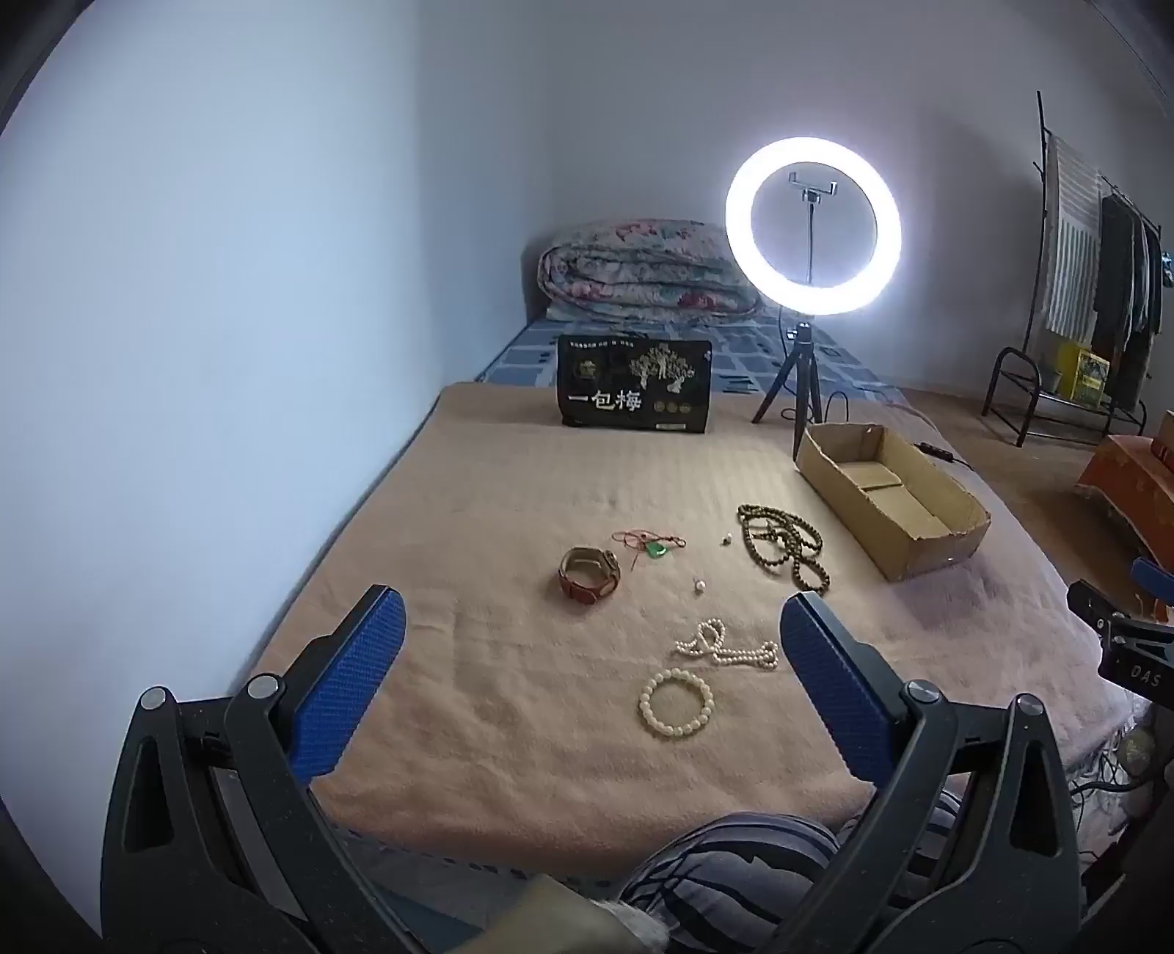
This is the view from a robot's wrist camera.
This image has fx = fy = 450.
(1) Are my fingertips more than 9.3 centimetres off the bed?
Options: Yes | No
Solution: Yes
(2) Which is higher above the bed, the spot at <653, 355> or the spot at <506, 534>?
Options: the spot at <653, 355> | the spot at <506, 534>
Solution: the spot at <653, 355>
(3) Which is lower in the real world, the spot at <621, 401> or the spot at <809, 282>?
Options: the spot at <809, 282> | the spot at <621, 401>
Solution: the spot at <621, 401>
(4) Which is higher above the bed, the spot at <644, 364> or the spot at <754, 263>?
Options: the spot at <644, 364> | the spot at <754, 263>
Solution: the spot at <754, 263>
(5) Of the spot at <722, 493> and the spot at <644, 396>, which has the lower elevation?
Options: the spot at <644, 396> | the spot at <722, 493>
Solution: the spot at <722, 493>
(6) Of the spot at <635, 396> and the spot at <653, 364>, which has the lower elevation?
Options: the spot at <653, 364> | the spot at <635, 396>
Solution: the spot at <635, 396>
